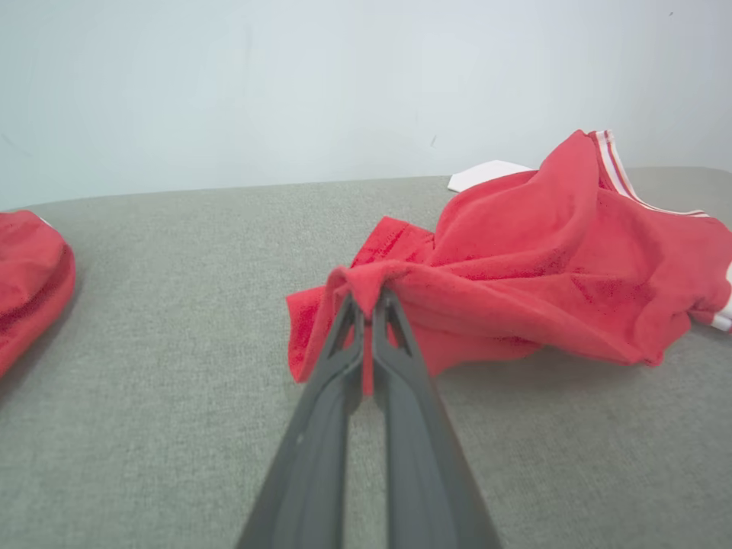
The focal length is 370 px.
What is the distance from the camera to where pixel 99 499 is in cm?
14.5

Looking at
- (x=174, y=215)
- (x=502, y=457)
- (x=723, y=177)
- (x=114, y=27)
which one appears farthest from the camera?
(x=723, y=177)

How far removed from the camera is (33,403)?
176 mm

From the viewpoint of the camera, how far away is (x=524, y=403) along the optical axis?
18.7cm

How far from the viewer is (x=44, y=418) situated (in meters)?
0.170

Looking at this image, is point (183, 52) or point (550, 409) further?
point (183, 52)

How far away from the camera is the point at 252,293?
243mm

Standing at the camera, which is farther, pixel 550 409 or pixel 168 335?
pixel 168 335

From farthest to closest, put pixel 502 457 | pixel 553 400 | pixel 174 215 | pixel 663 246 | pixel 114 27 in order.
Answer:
1. pixel 114 27
2. pixel 174 215
3. pixel 663 246
4. pixel 553 400
5. pixel 502 457

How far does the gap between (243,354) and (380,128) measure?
469 millimetres

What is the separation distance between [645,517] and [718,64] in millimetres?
857

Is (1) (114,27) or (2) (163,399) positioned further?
(1) (114,27)

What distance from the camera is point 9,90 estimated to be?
1.451 ft

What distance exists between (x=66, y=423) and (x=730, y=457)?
33.1 cm

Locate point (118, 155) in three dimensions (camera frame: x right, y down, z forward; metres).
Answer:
(-0.348, -0.168, 0.511)

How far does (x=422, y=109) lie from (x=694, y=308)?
1.502ft

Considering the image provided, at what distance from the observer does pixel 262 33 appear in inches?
18.81

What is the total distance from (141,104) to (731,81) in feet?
3.309

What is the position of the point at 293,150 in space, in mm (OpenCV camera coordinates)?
(-108, -188, 562)

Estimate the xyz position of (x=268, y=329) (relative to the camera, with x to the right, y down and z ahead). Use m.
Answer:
(-0.058, 0.033, 0.218)

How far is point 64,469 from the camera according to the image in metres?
0.153

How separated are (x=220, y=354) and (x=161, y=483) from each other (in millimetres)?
69

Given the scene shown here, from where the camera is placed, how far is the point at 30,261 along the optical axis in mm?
202
